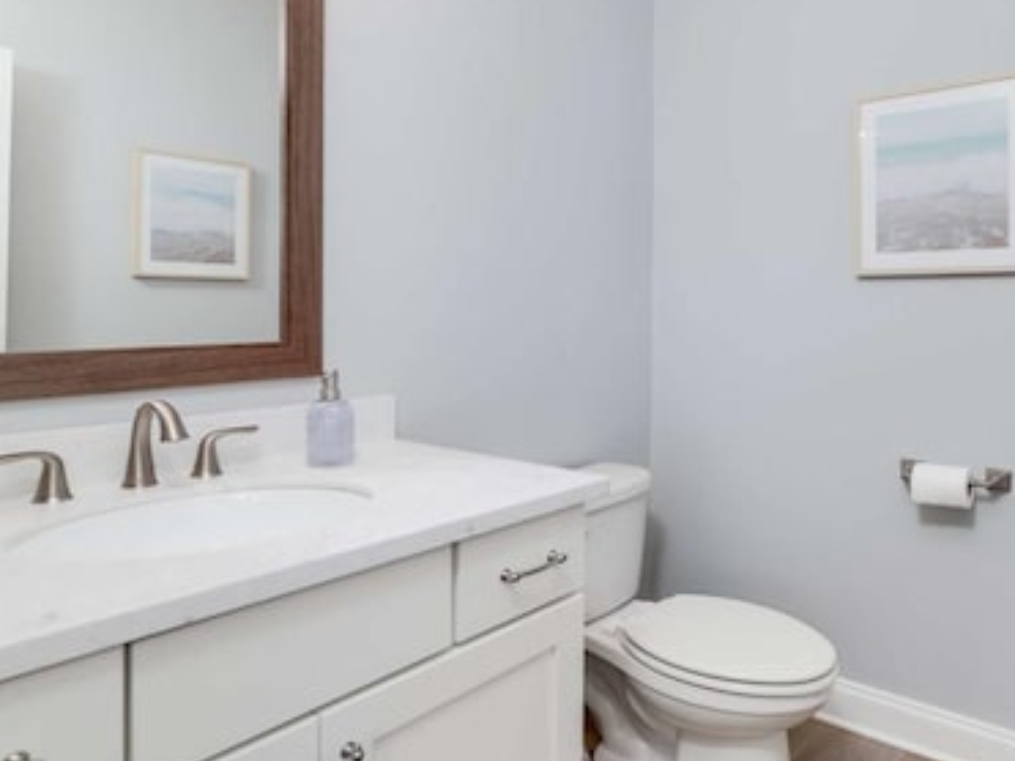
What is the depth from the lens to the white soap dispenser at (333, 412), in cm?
135.4
